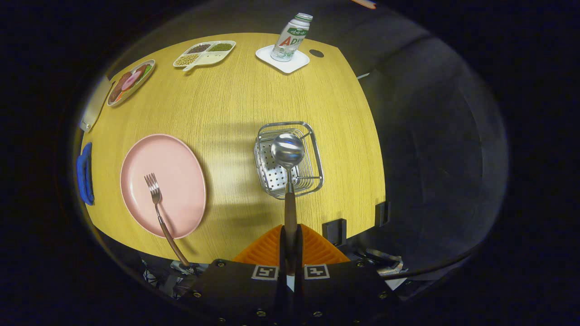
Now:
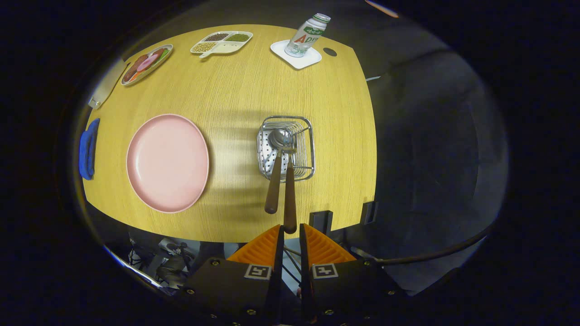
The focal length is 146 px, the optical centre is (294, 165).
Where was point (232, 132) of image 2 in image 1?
[226, 148]
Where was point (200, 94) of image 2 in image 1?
[188, 109]
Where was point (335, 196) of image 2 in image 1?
[346, 203]
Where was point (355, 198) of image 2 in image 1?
[367, 202]
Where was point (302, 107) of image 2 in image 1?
[297, 114]
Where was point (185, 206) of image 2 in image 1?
[187, 230]
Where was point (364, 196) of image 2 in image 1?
[375, 197]
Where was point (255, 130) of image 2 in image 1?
[251, 142]
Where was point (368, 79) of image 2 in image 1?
[359, 77]
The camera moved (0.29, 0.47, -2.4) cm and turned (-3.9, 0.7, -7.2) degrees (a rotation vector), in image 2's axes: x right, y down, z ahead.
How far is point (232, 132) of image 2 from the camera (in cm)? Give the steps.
In image 1: (226, 148)
Lens distortion: too large to triangulate
Estimated depth: about 27.1 cm
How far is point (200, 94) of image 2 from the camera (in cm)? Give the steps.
In image 1: (188, 109)
Lens distortion: too large to triangulate
Estimated depth: about 23.5 cm
